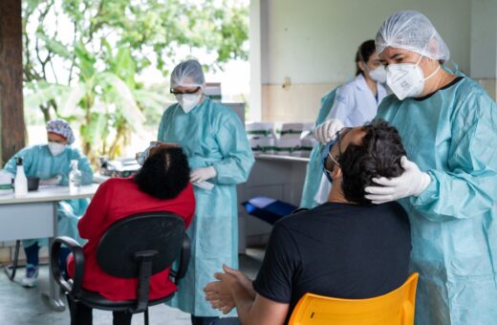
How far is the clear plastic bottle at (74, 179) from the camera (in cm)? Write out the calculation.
Endpoints: (74, 159), (74, 194)
Real size ~ 19.5 cm
Size in pixels = 194 - 159 = 35 px
Focal length ~ 740 px
Depth = focal length * real size / size in pixels = 740 * 19.5 / 35 = 412.3 cm
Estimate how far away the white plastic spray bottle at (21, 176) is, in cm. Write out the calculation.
Endpoints: (19, 156), (21, 196)
Real size ~ 21.1 cm
Size in pixels = sqrt((21 - 19)**2 + (196 - 156)**2) = 40 px
Depth = focal length * real size / size in pixels = 740 * 21.1 / 40 = 390.4 cm
